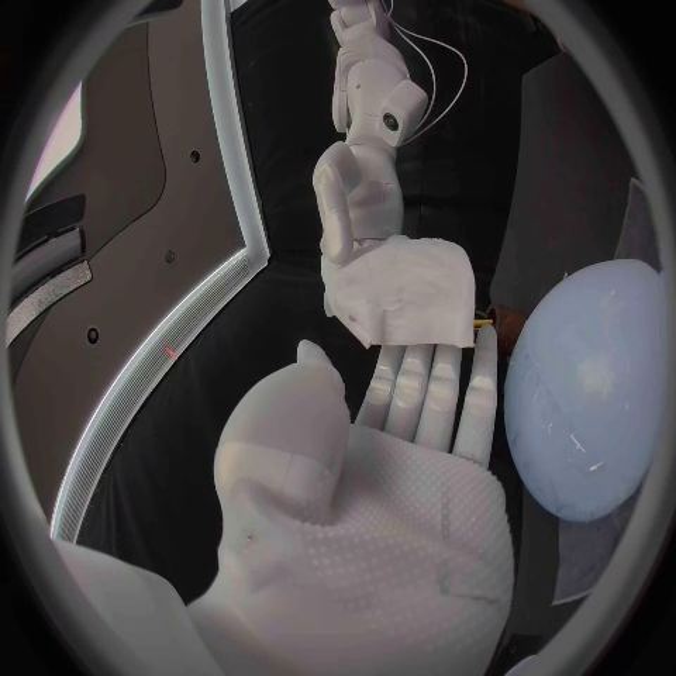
The range from the camera to pixel (x=345, y=352) is 86 cm.
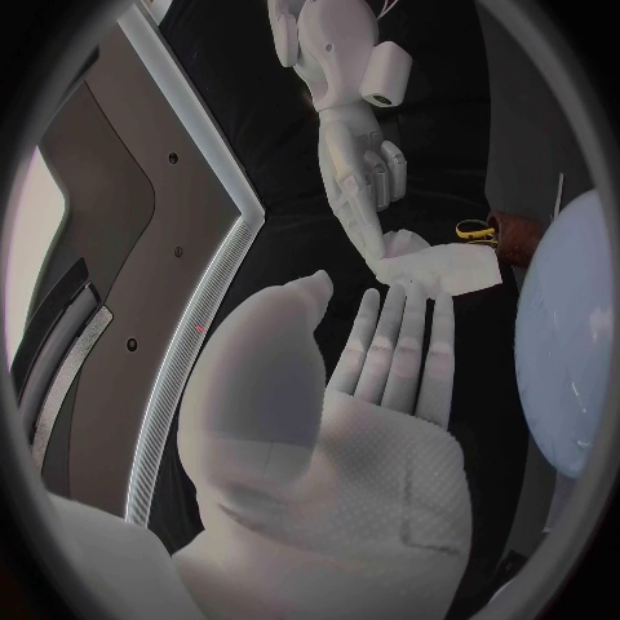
The range from the camera to pixel (x=278, y=131) is 87 cm.
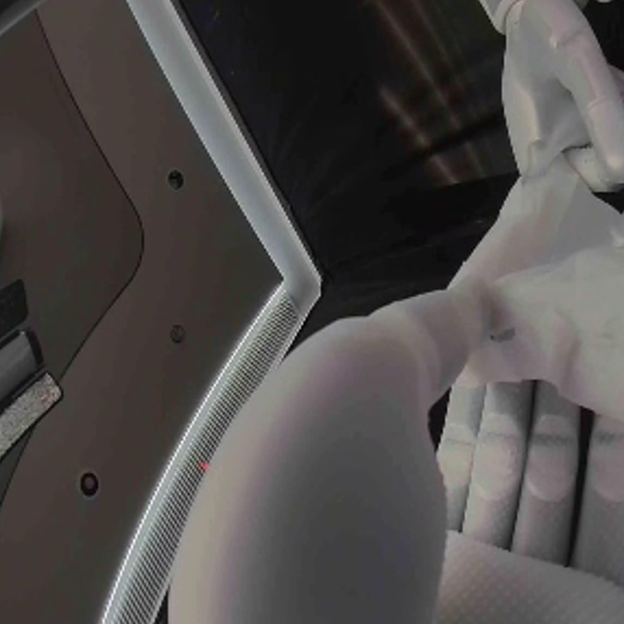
The range from the camera to pixel (x=180, y=214) is 128 cm.
